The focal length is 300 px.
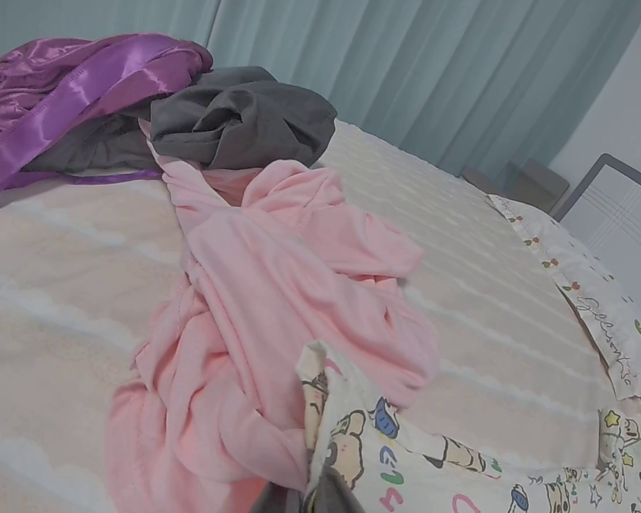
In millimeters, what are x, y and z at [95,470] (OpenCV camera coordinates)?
(-95, 86, 85)

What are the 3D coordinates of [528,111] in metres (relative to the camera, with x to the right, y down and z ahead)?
(0.973, -0.719, 1.228)

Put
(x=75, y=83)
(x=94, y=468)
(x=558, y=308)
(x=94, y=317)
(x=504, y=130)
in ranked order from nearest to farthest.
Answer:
(x=94, y=468) → (x=94, y=317) → (x=75, y=83) → (x=558, y=308) → (x=504, y=130)

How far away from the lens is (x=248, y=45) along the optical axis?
112.2 centimetres

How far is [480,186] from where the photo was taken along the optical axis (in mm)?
1287

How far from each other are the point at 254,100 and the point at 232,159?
5.4 cm

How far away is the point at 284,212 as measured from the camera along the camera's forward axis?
9.80 inches

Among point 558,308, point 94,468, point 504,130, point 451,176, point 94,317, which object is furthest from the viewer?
point 504,130

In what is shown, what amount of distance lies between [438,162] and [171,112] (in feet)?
4.56

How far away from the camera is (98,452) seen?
92 mm

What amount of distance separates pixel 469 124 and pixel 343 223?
1.38m

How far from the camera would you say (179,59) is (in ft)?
0.79

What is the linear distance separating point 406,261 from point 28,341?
265 mm

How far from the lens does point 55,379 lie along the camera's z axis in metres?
0.11

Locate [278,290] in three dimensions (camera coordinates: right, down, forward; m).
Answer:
(-0.019, 0.015, 0.136)

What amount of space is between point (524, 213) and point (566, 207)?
0.51 metres

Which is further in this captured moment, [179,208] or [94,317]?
[179,208]

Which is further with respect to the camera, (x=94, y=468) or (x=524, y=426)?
(x=524, y=426)

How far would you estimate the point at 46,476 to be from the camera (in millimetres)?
73

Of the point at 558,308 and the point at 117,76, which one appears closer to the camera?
the point at 117,76

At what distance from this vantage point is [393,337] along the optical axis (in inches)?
5.69

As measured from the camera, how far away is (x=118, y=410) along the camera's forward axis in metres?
0.11

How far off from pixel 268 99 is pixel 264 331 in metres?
0.27
